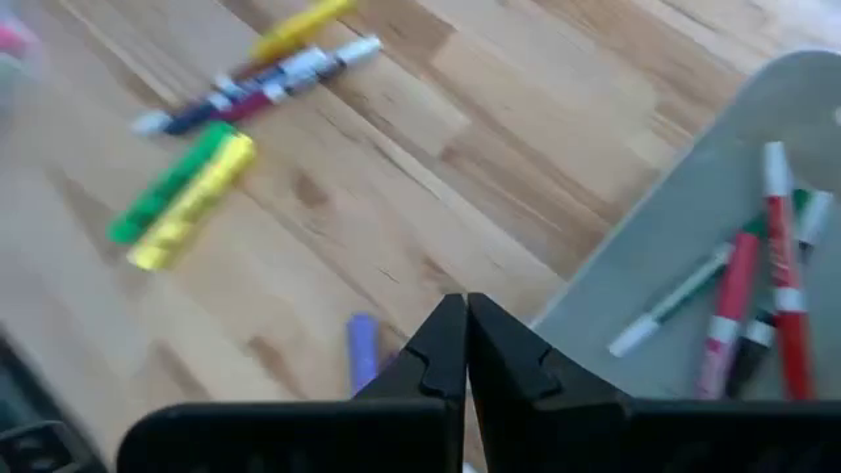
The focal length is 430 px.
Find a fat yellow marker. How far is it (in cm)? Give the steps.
Position in the image: (150, 255)
Edge pixels: (139, 267), (250, 139)
Size in the image = sqrt((250 - 139)**2 + (267 - 139)**2) = 169 px
Actual size ~ 12.3 cm
Depth = focal length * actual size / size in the image = 430 * 12.3 / 169 = 31.3 cm
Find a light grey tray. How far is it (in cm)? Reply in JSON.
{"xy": [697, 208], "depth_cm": 24.6}
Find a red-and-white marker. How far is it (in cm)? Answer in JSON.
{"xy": [790, 301], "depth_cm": 21.4}
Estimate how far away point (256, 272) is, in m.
0.302
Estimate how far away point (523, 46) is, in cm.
28.2
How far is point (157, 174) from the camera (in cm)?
32.8
